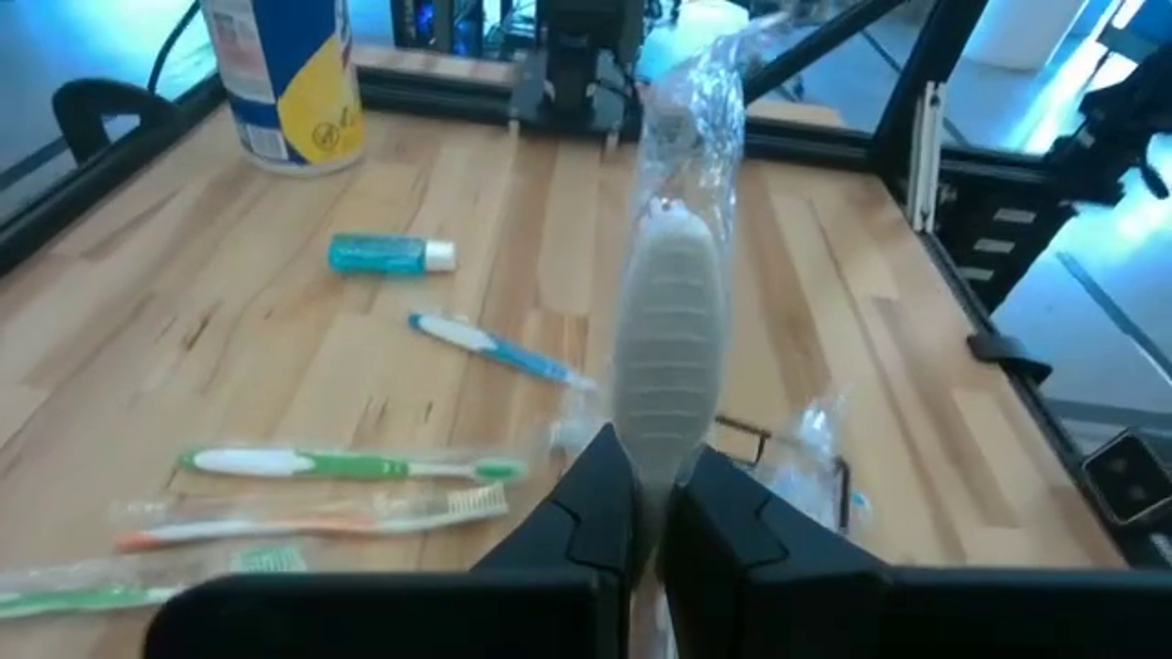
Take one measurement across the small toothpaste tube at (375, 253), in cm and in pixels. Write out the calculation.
Real size ≈ 9.2 cm
Edge pixels: (326, 253), (455, 253)
Apparent size = 455 - 326 = 129 px
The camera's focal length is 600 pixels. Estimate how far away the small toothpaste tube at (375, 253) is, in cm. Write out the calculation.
Distance from the camera = focal length · real size / apparent size = 600 · 9.2 / 129 = 42.8 cm
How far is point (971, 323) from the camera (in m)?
0.49
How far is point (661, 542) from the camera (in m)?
0.09
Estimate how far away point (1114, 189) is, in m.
0.67
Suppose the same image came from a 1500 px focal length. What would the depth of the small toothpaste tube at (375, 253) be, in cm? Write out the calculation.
Distance from the camera = focal length · real size / apparent size = 1500 · 9.2 / 129 = 107.0 cm
